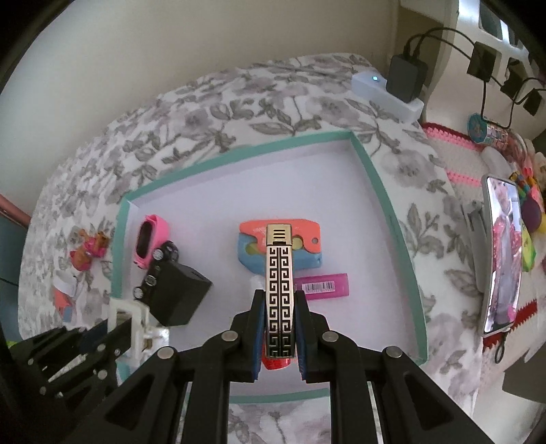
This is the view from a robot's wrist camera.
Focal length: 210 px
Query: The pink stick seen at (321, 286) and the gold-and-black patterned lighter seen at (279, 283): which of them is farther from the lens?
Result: The more distant is the pink stick.
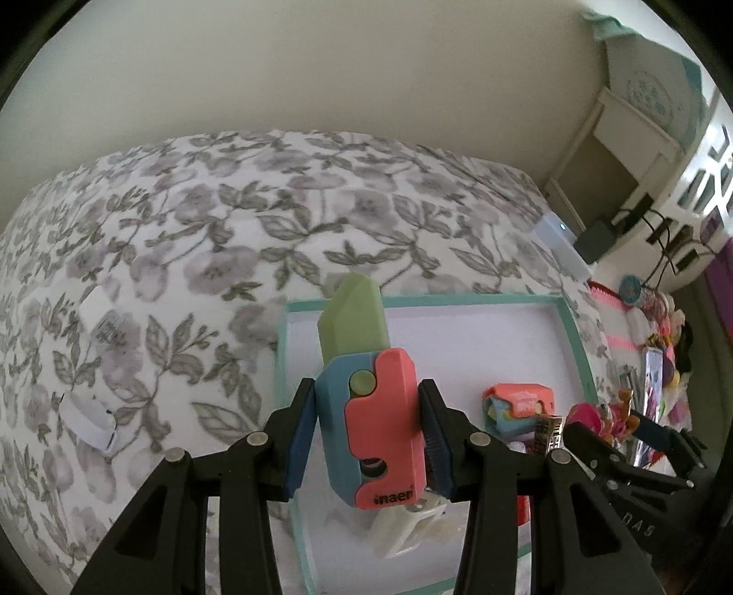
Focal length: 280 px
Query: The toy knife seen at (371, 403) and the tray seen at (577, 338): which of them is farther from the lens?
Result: The more distant is the tray.
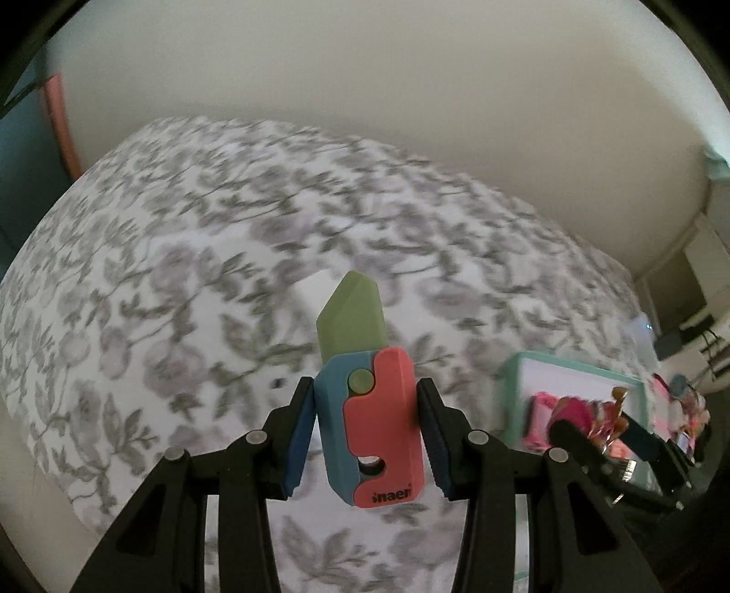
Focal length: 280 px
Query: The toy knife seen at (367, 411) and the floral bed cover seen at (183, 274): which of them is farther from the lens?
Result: The more distant is the floral bed cover.
